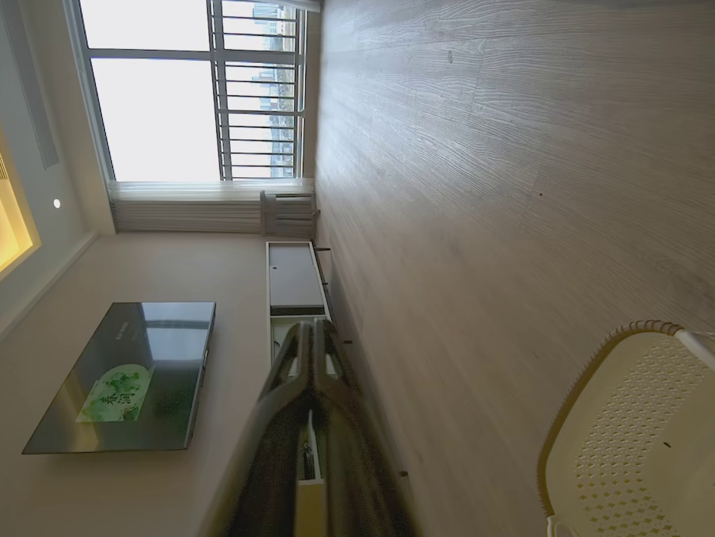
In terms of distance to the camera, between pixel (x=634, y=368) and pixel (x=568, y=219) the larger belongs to pixel (x=568, y=219).
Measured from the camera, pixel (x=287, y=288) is 7.4 feet away.
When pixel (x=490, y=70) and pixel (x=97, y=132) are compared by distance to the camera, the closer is pixel (x=490, y=70).
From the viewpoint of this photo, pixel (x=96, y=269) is 10.3 feet away.
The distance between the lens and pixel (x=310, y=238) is 12.4 feet.
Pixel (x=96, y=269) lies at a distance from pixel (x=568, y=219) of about 12.1 feet.
